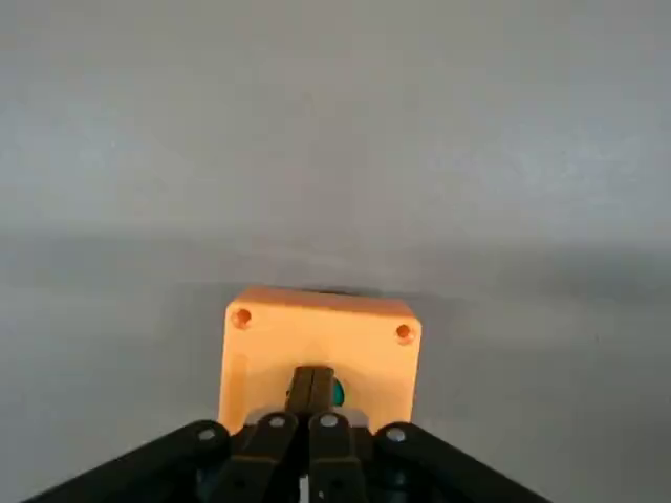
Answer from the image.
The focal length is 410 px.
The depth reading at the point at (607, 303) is 0.236 m.
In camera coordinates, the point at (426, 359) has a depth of 0.239 m.
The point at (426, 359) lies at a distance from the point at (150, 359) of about 0.163 m.
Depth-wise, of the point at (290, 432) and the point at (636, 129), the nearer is the point at (290, 432).
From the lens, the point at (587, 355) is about 0.239 m away.
